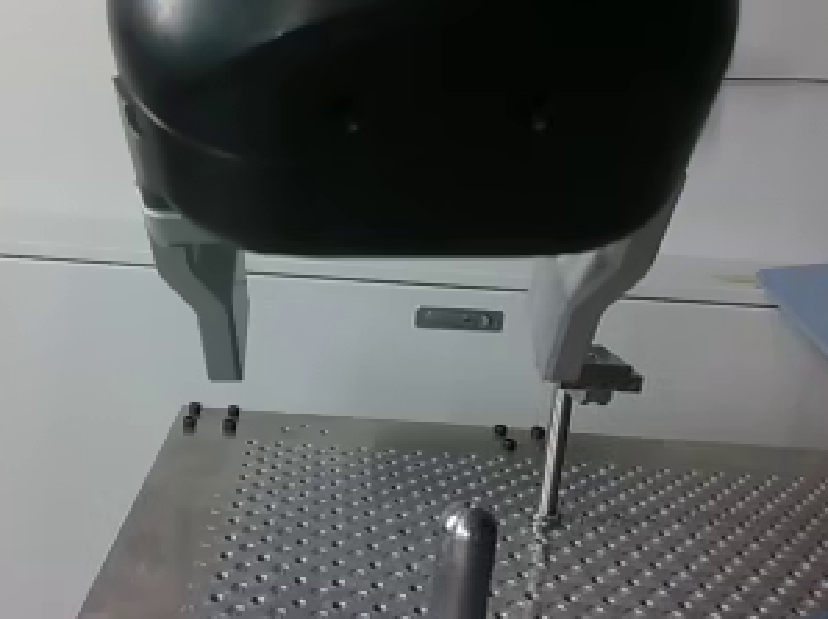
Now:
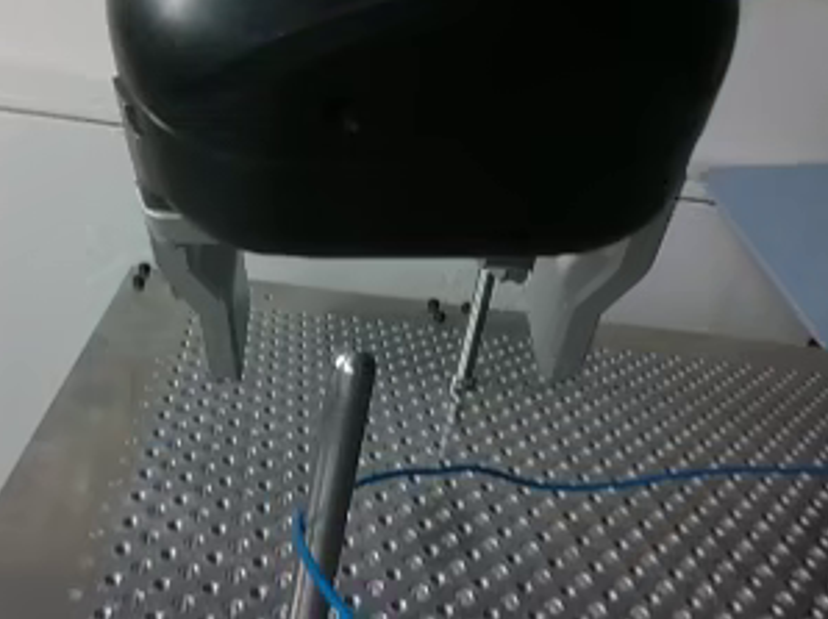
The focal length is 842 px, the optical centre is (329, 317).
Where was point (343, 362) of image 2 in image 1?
[454, 523]
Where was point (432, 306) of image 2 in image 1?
[498, 432]
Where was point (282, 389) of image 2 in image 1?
[348, 538]
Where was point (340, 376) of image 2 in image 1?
[452, 541]
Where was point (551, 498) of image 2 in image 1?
out of view
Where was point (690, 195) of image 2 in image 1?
[748, 301]
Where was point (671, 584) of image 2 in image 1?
out of view
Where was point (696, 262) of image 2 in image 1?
[766, 370]
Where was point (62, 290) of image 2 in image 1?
[108, 436]
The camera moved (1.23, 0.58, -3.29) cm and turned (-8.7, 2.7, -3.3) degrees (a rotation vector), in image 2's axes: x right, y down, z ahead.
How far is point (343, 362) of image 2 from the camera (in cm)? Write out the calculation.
Match in image 1: (454, 523)
Lens distortion: small
Corrected for the turn = (454, 523) rotated by (8.7, -2.7, 3.3) degrees = (403, 396)
Parallax in x = 403 - 343 = 60 px
Pixels from centre = 403 - 329 = 74 px
Depth = (focal length * move right - pixels from centre * move ahead) / parallax = (842 * 1.23 - 74 * (-3.29)) / 60 = (1035.66 - (-243.46)) / 60 = 1279.12 / 60 = 21.3 cm
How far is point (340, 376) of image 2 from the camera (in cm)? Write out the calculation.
Match in image 1: (452, 541)
Lens distortion: small
Corrected for the turn = (452, 541) rotated by (8.7, -2.7, 3.3) degrees = (400, 413)
Parallax in x = 400 - 340 = 60 px
Pixels from centre = 400 - 329 = 71 px
Depth = (focal length * move right - pixels from centre * move ahead) / parallax = (842 * 1.23 - 71 * (-3.29)) / 60 = (1035.66 - (-233.59)) / 60 = 1269.25 / 60 = 21.2 cm
